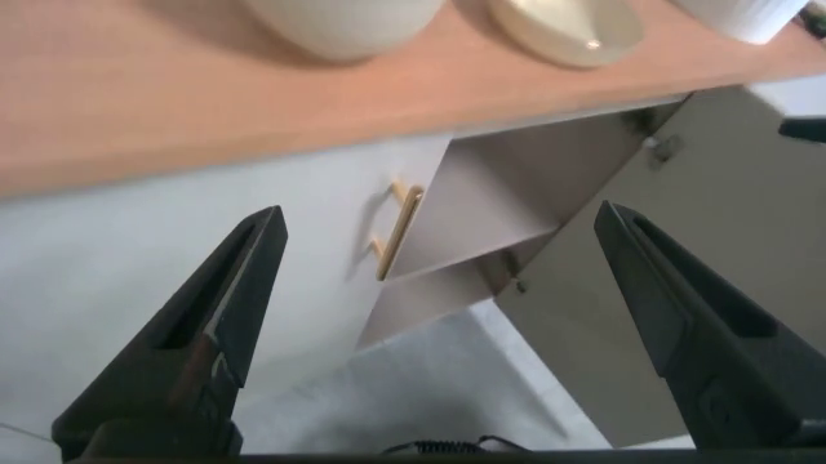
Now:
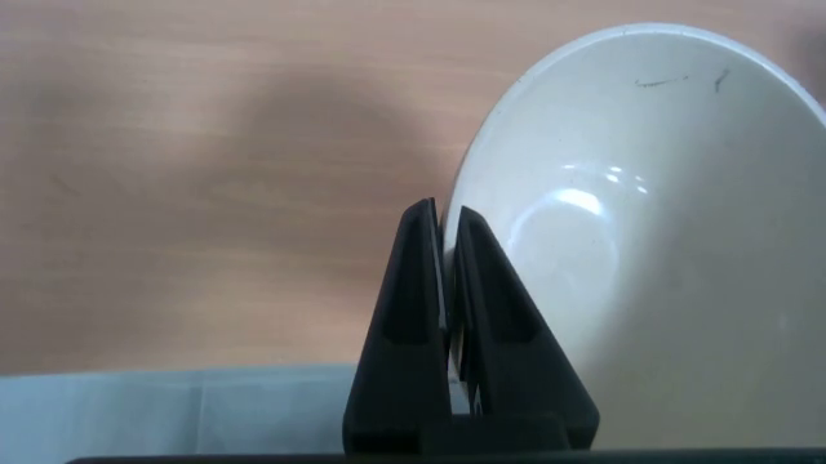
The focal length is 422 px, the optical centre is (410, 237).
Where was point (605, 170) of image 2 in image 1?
out of view
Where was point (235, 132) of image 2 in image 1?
out of view
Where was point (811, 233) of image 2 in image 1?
out of view
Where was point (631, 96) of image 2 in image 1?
out of view
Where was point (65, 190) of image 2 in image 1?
out of view
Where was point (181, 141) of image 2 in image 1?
out of view
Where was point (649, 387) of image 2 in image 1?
out of view
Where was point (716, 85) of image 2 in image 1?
out of view
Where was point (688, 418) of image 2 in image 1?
out of view
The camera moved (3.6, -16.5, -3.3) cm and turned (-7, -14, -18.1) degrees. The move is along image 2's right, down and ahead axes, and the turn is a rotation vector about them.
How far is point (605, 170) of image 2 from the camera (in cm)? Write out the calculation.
In image 1: out of view, so can't triangulate
Depth by eye ~ 15.5 cm
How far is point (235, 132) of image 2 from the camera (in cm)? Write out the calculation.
In image 1: out of view, so can't triangulate
Depth by eye ~ 27.2 cm
